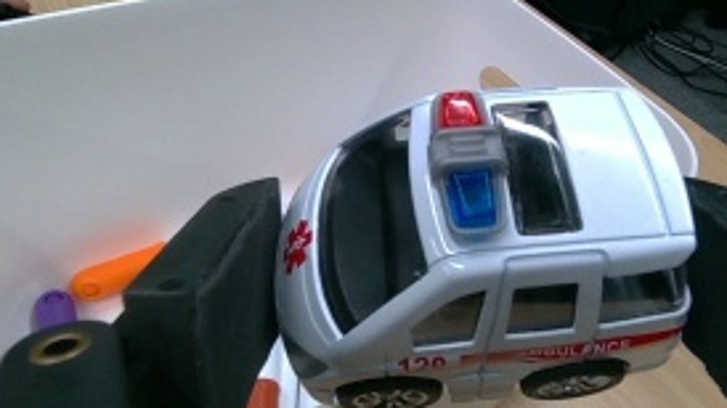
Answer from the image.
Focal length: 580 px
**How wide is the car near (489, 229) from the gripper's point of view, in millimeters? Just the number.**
59

